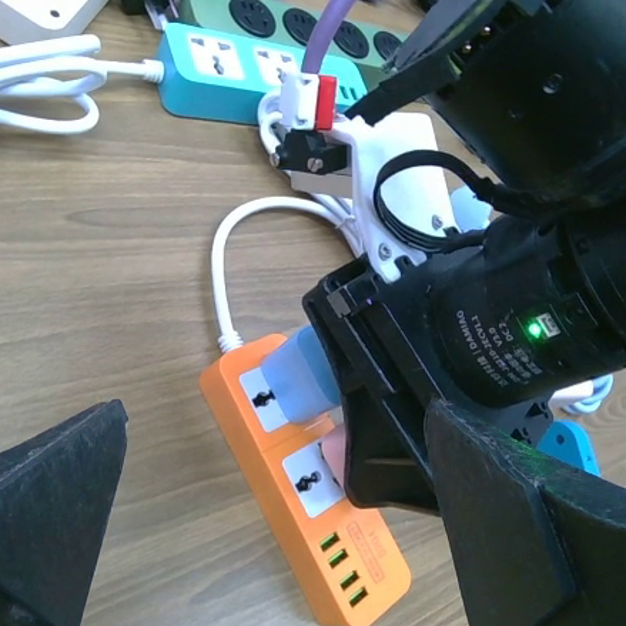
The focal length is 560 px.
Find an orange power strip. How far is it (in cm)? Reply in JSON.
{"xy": [340, 548], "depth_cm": 28.7}
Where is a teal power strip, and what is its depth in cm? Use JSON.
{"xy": [218, 74], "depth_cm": 36.0}
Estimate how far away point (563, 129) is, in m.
0.121
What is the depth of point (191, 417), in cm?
30.5
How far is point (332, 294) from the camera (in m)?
0.195
